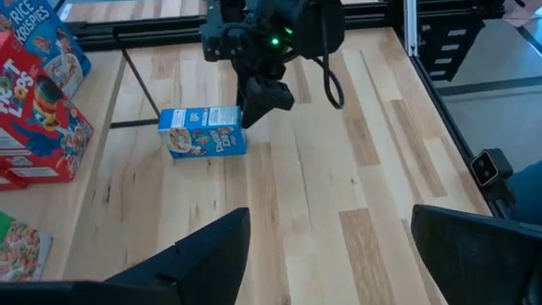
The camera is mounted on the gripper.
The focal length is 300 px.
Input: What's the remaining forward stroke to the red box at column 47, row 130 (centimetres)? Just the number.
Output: 17.4
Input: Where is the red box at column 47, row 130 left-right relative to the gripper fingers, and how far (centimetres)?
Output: 24.6 left
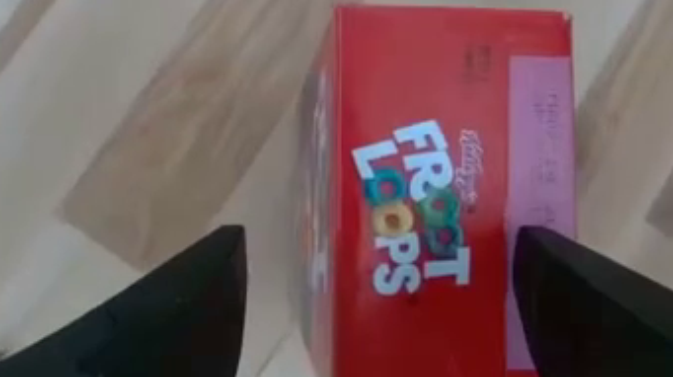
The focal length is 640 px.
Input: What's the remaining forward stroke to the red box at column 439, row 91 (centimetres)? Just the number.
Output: 1.2
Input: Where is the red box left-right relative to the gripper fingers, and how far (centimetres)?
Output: 1.0 right
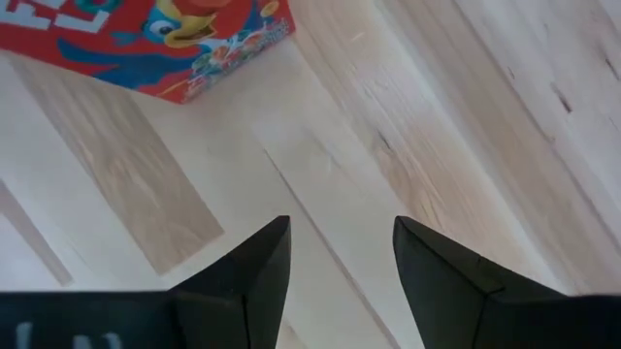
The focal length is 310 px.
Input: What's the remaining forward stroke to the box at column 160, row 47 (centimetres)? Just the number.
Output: 1.8
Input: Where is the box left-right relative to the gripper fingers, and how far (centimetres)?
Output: 6.2 left
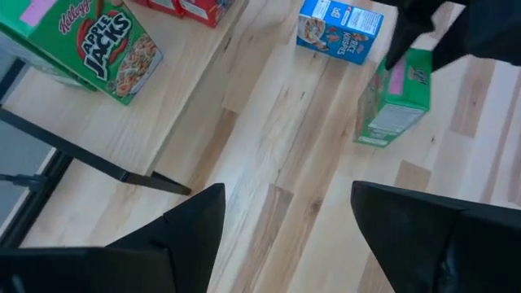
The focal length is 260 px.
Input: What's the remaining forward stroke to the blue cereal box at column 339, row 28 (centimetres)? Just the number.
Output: 33.4
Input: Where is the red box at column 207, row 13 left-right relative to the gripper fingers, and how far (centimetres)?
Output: 7.2 left
